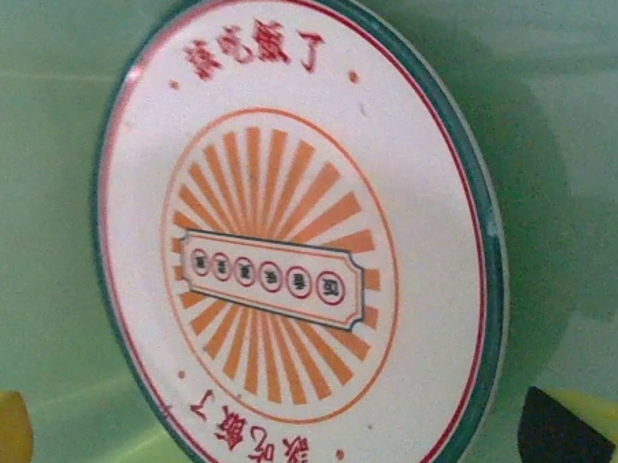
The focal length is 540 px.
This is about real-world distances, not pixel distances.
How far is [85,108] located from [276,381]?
0.480 ft

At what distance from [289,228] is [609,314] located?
0.321 ft

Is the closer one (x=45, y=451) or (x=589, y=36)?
(x=589, y=36)

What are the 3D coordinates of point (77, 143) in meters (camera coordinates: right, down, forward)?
(-0.105, -0.040, 0.236)

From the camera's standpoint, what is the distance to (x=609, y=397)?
0.154 meters

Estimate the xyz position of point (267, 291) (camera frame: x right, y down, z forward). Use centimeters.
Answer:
(-1.5, 2.2, 20.0)

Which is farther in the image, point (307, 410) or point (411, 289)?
point (307, 410)

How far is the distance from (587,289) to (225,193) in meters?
0.123

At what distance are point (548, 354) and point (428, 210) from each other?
5.7 centimetres

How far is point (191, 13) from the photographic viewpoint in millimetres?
189

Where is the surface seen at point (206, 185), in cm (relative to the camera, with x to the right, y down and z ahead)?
(-4.1, -1.8, 21.0)

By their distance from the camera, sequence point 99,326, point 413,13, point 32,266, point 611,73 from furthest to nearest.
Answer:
1. point 99,326
2. point 32,266
3. point 413,13
4. point 611,73

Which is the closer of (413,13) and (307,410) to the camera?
(413,13)

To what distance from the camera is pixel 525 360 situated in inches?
6.54

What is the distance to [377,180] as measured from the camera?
16.0 centimetres

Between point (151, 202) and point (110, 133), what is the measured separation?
1.37 inches

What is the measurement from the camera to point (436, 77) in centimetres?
14.5

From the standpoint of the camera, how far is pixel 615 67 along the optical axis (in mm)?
141

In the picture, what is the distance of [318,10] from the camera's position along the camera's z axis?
0.518ft

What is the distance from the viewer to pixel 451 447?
157mm

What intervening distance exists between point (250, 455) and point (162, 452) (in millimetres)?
78

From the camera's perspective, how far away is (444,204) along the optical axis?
14.5cm

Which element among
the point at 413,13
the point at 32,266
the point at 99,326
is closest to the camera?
the point at 413,13
